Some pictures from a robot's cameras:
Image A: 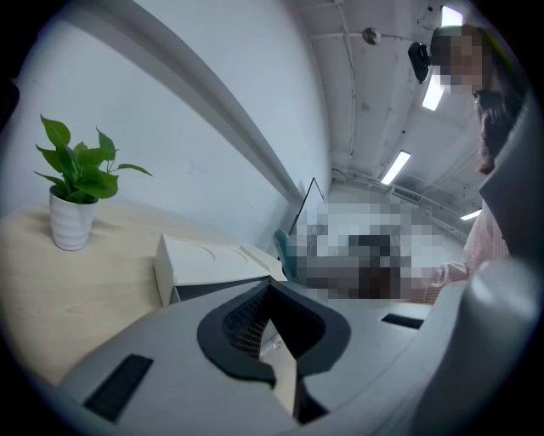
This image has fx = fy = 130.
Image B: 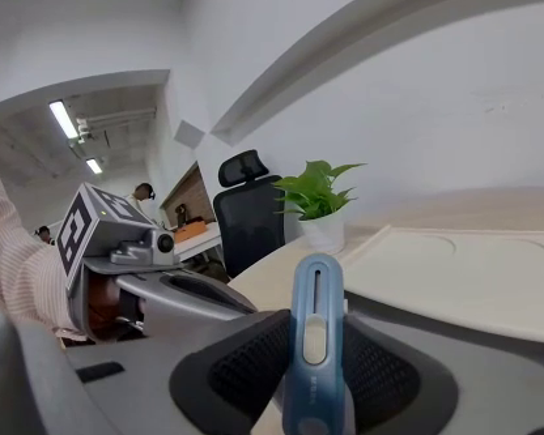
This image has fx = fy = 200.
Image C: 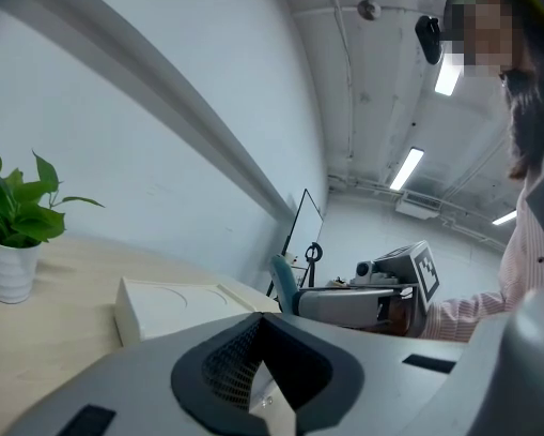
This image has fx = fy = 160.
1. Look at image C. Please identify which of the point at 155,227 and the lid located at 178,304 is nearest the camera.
the lid located at 178,304
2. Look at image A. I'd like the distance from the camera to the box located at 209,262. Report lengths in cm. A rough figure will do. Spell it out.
twenty-four centimetres
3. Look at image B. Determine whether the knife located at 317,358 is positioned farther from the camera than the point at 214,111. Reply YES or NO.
NO
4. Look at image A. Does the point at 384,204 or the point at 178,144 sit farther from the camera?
the point at 384,204
